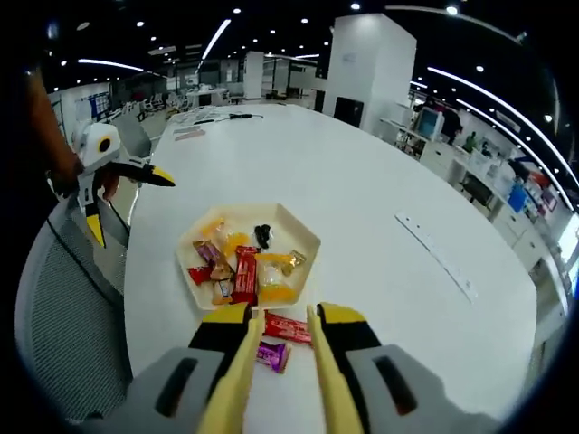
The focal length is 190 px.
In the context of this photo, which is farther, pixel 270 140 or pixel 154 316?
pixel 270 140

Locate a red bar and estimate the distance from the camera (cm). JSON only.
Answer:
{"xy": [244, 274], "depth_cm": 24.6}

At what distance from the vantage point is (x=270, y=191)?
1.427 ft

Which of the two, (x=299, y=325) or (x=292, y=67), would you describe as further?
(x=292, y=67)

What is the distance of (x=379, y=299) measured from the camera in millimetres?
250

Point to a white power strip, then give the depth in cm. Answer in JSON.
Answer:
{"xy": [434, 258], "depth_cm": 31.8}

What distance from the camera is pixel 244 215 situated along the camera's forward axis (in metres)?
0.344

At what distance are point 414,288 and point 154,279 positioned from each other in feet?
1.424

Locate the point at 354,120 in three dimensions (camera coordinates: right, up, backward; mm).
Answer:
(979, 1445, -2327)

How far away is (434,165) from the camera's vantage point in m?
1.606

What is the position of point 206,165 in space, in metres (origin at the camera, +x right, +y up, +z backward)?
(-0.235, 0.168, -0.514)

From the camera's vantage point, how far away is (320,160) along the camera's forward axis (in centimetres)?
60.1

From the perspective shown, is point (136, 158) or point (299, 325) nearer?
point (299, 325)

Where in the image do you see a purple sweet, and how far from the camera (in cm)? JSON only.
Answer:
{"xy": [270, 354], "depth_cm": 16.8}

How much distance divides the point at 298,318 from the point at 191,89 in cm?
679.3

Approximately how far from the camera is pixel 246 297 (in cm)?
22.3

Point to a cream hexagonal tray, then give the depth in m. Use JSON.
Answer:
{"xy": [306, 237], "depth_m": 0.304}

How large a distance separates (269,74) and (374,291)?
6655 mm

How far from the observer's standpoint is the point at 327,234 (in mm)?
347

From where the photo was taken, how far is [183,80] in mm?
4163

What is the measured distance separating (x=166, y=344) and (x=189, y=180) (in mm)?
396
